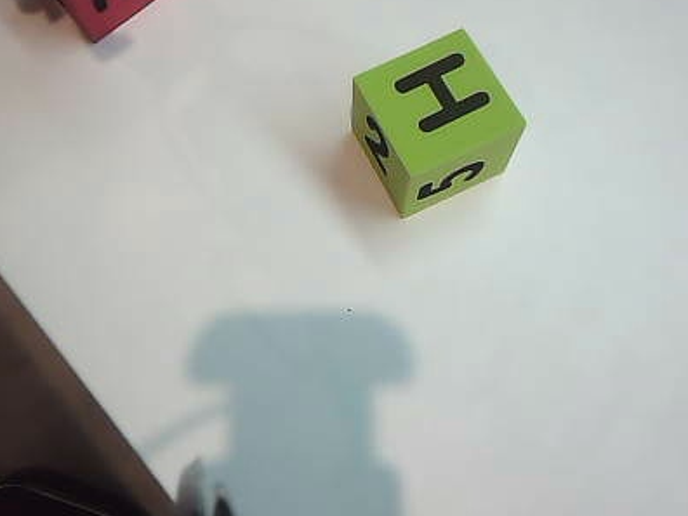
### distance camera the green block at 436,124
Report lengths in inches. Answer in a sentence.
The green block at 436,124 has a depth from the camera of 12.3 inches.

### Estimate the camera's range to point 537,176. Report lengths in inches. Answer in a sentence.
In this image, the depth of point 537,176 is roughly 14.2 inches.

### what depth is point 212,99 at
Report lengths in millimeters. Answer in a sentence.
Along the camera's viewing axis, point 212,99 is 372 millimeters out.

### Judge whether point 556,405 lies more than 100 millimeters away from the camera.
yes

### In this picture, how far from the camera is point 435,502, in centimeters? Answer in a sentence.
From where the picture was taken, point 435,502 is about 32.1 centimeters away.

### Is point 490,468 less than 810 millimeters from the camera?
yes

